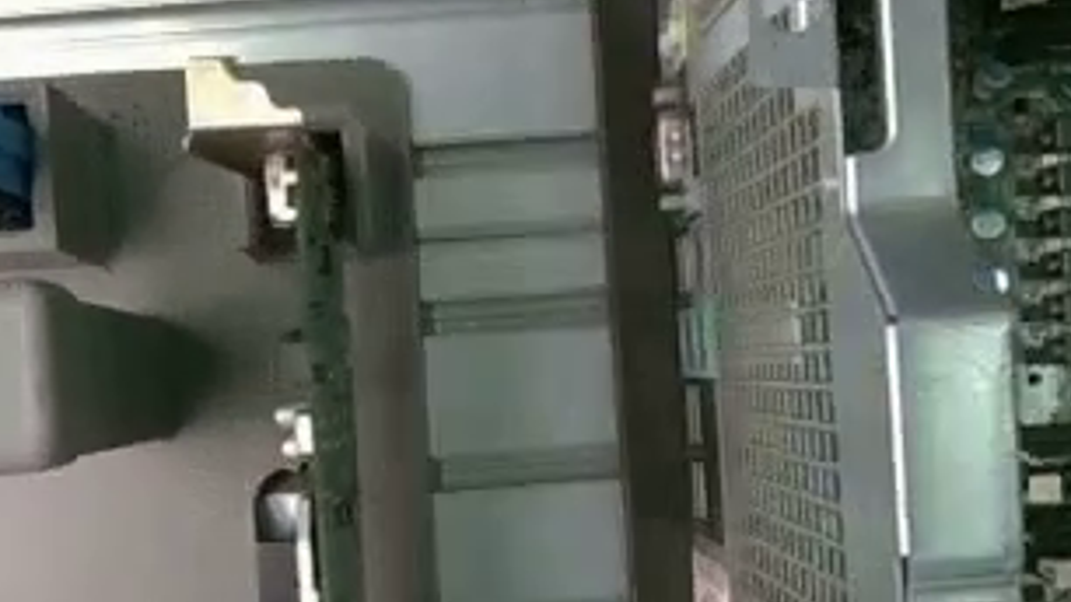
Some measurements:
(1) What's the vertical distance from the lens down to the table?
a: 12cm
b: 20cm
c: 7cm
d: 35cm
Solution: d
